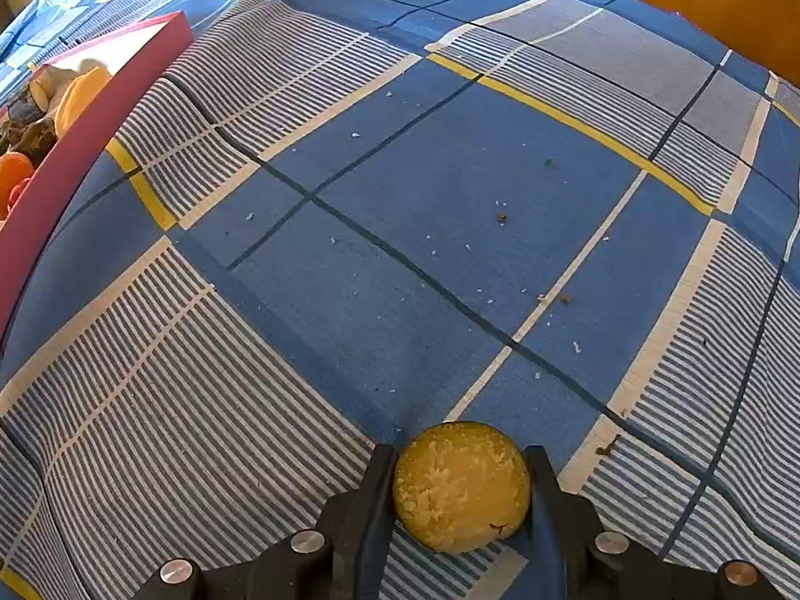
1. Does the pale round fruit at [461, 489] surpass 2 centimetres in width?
yes
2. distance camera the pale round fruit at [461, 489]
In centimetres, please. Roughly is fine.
It's 10 centimetres away.
